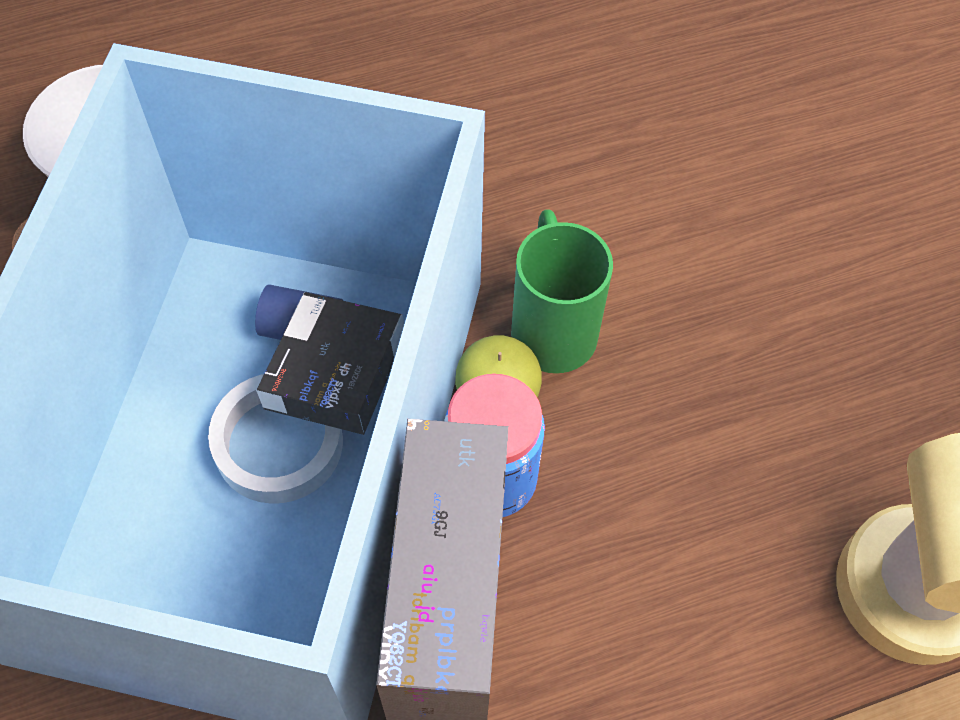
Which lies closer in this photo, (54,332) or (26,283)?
(26,283)

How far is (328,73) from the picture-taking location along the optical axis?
1082 millimetres

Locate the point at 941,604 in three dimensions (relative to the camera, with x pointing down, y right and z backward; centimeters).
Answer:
(15.3, 28.8, -73.7)

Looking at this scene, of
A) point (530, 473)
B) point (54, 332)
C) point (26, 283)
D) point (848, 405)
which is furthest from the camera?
point (848, 405)

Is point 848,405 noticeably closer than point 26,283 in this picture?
No

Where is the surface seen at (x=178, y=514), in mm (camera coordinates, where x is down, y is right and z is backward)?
(115, -224, -878)

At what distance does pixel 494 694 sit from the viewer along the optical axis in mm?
822

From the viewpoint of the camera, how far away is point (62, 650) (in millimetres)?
723

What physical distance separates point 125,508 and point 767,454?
488mm

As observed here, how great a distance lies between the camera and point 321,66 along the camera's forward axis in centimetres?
108.6

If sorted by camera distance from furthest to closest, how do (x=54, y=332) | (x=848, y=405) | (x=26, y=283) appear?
(x=848, y=405)
(x=54, y=332)
(x=26, y=283)

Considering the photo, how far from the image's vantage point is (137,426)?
91.1cm

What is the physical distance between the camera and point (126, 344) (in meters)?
0.904

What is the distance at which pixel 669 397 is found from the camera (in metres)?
0.932

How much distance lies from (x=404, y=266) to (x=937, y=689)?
1131 millimetres

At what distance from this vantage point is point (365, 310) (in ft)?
2.876

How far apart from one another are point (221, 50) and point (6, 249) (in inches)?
10.66

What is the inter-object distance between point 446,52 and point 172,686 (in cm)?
62.4

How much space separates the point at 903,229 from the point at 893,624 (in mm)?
362

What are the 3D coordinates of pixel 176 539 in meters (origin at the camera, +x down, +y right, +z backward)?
(0.132, -0.224, -0.869)

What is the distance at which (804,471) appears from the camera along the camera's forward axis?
90.4cm

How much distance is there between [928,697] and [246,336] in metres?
1.185

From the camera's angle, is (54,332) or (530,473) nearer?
(54,332)
